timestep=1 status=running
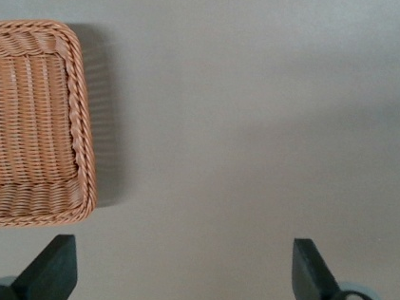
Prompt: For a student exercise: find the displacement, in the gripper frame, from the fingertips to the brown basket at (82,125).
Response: 13.9cm left; 3.0cm up; 27.4cm forward

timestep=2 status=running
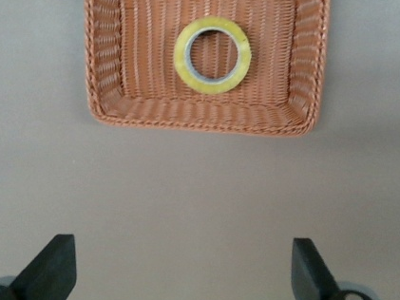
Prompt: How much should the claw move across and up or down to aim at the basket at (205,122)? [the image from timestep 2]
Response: 0.6cm right; 2.3cm up

